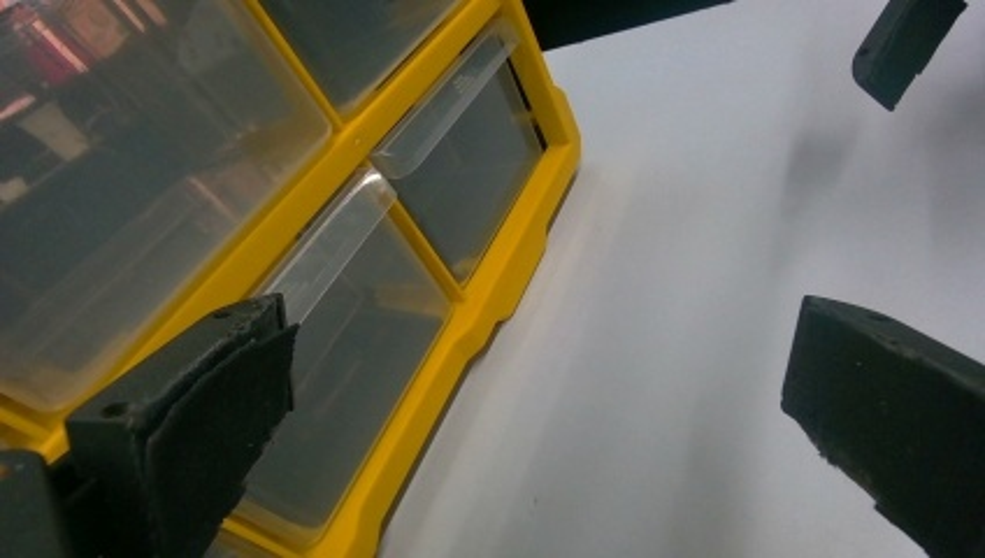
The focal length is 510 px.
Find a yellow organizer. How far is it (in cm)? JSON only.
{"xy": [368, 189], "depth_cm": 18.3}
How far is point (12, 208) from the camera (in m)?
0.114
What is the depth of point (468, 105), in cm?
24.1
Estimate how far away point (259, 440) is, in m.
0.077
